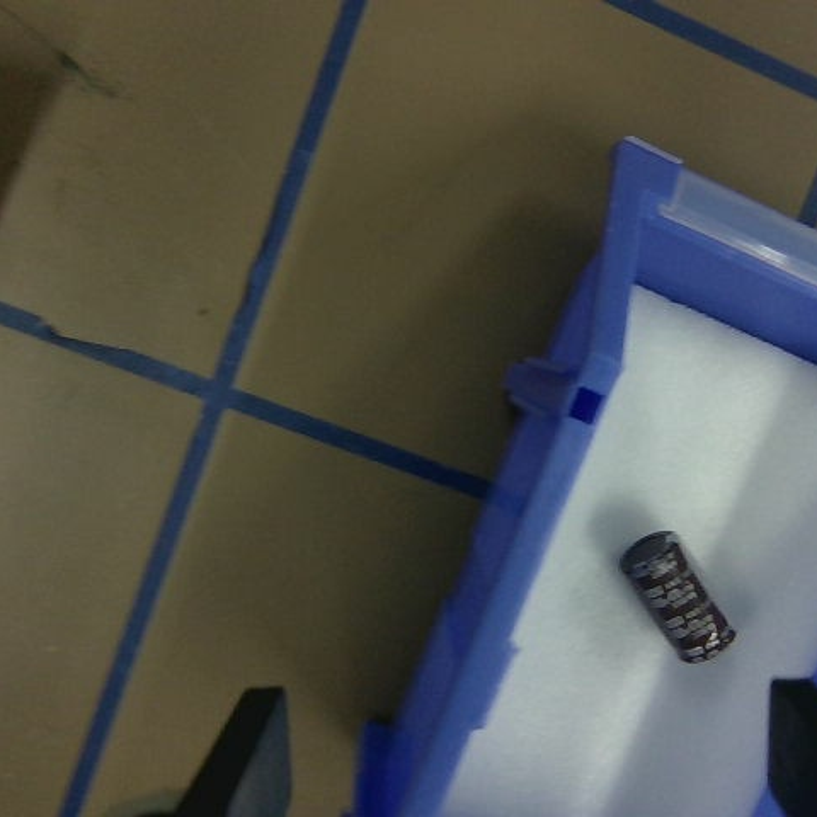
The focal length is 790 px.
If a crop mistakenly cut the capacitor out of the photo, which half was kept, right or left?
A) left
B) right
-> A
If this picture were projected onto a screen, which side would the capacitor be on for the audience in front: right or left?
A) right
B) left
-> A
